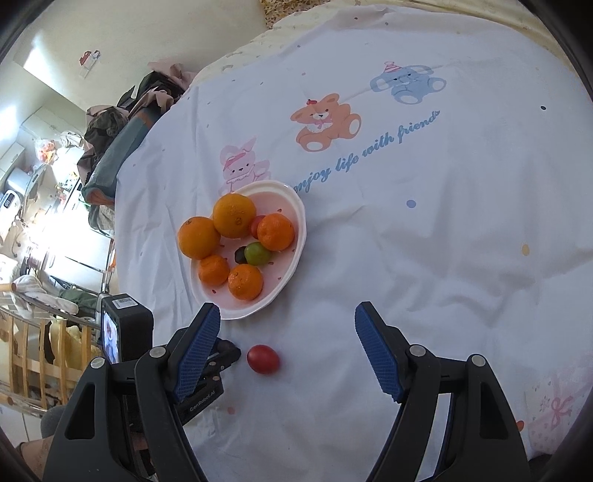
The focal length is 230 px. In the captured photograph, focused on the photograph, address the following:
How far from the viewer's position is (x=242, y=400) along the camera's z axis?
0.22m

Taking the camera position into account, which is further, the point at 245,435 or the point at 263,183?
the point at 263,183

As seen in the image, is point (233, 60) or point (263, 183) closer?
point (263, 183)

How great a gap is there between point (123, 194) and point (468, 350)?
705 millimetres

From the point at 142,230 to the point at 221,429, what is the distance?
0.45 m

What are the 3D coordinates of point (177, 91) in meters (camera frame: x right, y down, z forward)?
(-0.608, -0.862, 0.942)

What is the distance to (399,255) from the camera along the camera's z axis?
0.20m

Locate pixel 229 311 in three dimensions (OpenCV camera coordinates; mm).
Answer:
(-70, 79, 263)

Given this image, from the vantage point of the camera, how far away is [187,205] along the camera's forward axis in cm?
41.6

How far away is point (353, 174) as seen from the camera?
0.26m

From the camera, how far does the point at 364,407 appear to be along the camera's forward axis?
0.15m

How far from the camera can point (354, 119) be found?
287mm

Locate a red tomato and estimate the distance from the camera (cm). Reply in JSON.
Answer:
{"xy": [263, 358], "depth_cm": 21.5}

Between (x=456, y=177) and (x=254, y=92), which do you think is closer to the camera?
(x=456, y=177)

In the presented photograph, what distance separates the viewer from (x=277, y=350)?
229 millimetres

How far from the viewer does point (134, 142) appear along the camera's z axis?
1.946 feet

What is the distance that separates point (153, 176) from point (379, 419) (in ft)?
2.17

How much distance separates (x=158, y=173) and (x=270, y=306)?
0.50m
